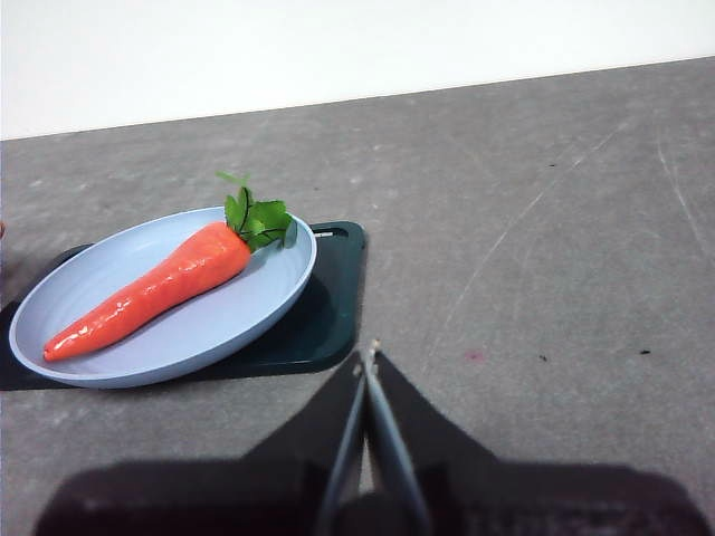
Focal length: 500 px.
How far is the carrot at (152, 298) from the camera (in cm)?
32.5
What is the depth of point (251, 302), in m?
0.340
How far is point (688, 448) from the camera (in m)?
0.222
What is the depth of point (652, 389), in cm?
25.0
